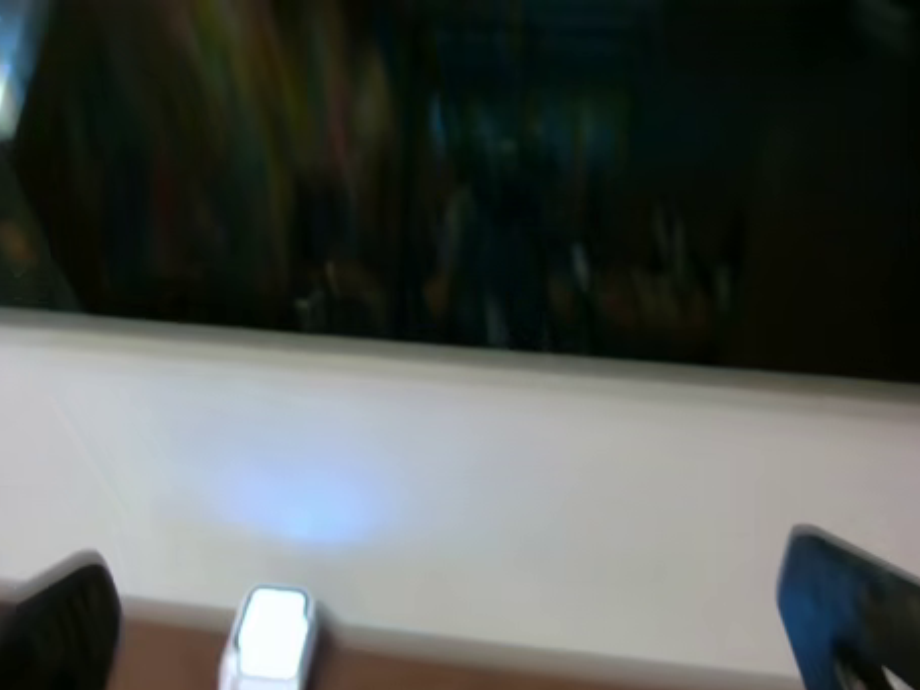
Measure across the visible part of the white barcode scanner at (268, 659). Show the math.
Physical size ≈ 9.8 cm
Endpoints: (225, 651), (310, 667)
Size in the image = √((310 − 225)² + (667 − 651)²) = 86 px
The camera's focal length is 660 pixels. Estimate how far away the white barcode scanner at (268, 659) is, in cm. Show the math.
Distance = focal length × physical size ÷ size in the image = 660 × 9.8 ÷ 86 = 75.2 cm
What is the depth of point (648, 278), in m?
0.686
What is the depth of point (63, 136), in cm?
72.5
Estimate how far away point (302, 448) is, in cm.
78.4
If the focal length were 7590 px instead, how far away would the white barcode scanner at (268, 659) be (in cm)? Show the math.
Distance = focal length × physical size ÷ size in the image = 7590 × 9.8 ÷ 86 = 864.9 cm
